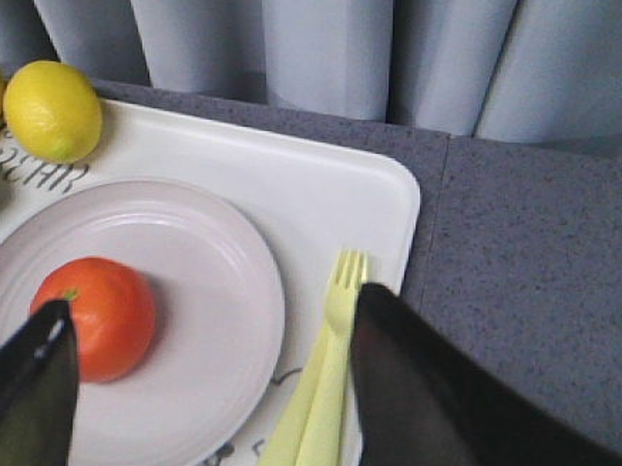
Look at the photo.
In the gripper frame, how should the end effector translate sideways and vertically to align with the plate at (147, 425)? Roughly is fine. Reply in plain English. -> It's 1 in to the left and 8 in down.
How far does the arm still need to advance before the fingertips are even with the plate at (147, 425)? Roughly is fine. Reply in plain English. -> Looks like 8 in.
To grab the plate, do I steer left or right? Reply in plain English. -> Pretty sure it's left.
